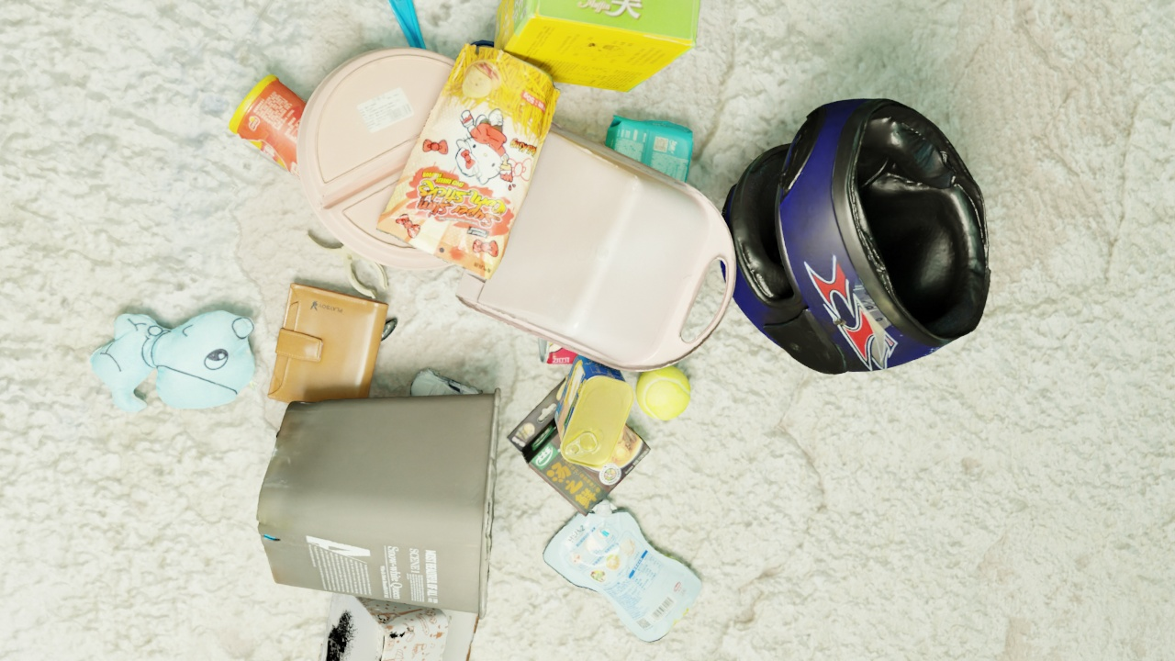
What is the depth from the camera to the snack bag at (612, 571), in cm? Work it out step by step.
Edge pixels: (569, 520), (681, 619)
True size across the line of sight ≈ 18.2 cm
Size in pixels = sqrt((681 - 569)^2 + (619 - 520)^2) = 149 px
Focal length ≈ 840 px
Depth = focal length * true size / size in pixels = 840 * 18.2 / 149 = 102.6 cm
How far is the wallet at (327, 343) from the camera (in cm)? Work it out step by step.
Edge pixels: (336, 291), (311, 402)
True size across the line of sight ≈ 12.3 cm
Size in pixels = sqrt((336 - 311)^2 + (402 - 291)^2) = 114 px
Depth = focal length * true size / size in pixels = 840 * 12.3 / 114 = 90.6 cm
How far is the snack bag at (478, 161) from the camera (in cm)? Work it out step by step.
Edge pixels: (518, 58), (430, 254)
True size across the line of sight ≈ 21.2 cm
Size in pixels = sqrt((518 - 430)^2 + (254 - 58)^2) = 215 px
Depth = focal length * true size / size in pixels = 840 * 21.2 / 215 = 82.8 cm
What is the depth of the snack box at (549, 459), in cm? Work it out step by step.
Edge pixels: (536, 406), (618, 483)
True size across the line of sight ≈ 13.3 cm
Size in pixels = sqrt((618 - 536)^2 + (483 - 406)^2) = 112 px
Depth = focal length * true size / size in pixels = 840 * 13.3 / 112 = 99.8 cm
